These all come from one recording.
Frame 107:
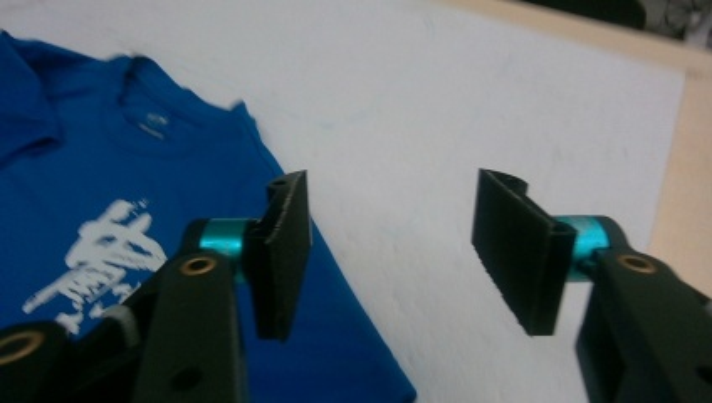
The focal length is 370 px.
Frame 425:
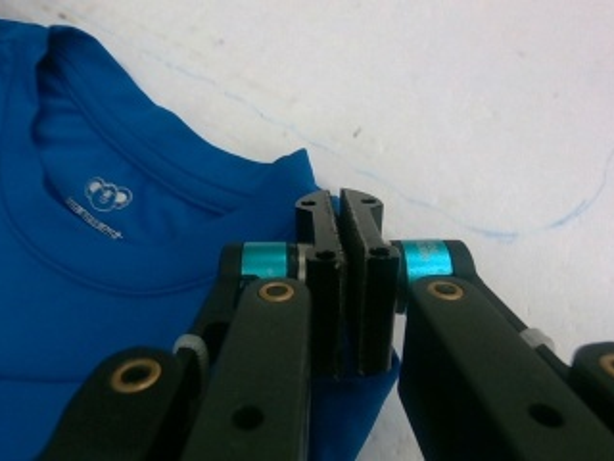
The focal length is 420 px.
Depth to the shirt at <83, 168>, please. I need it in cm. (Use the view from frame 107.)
24.8 centimeters
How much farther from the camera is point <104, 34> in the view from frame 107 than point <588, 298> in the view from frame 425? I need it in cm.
23.5 centimeters
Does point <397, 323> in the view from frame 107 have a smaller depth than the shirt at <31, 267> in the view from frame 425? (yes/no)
no
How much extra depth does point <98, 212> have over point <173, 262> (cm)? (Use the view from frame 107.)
15.2 centimeters
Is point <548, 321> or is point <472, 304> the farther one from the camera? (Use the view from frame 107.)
point <472, 304>
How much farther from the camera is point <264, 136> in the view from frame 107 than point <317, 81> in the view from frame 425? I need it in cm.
10.0 centimeters
